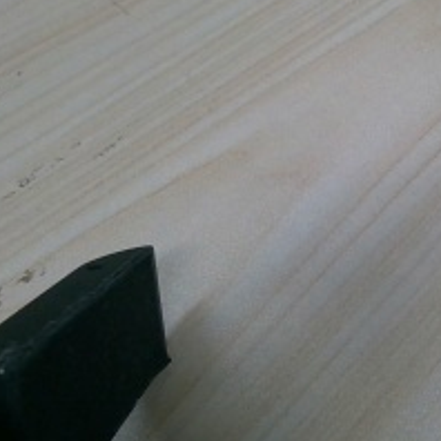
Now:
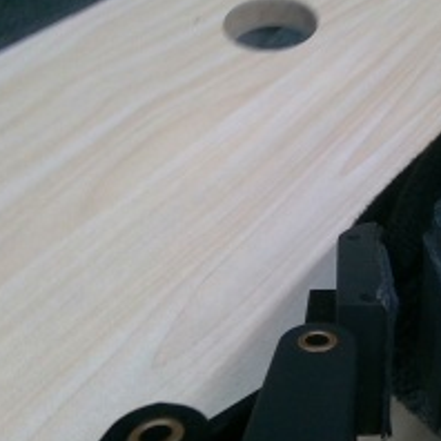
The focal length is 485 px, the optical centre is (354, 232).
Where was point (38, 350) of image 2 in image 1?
out of view
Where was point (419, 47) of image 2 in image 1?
out of view
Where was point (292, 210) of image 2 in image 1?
out of view
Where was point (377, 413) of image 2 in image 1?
on the gripper
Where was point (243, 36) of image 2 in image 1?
out of view
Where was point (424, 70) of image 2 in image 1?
out of view
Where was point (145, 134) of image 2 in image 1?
out of view
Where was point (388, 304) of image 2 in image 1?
on the gripper
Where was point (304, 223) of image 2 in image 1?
out of view
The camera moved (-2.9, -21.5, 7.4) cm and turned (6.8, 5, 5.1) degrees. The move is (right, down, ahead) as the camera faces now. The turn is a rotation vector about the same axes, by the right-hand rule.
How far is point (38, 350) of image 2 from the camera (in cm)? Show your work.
Same point in image 1: out of view, so can't triangulate
Depth by eye ≈ 15.8 cm
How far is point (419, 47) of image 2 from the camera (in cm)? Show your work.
Same point in image 1: out of view, so can't triangulate
Depth by eye ≈ 25.3 cm
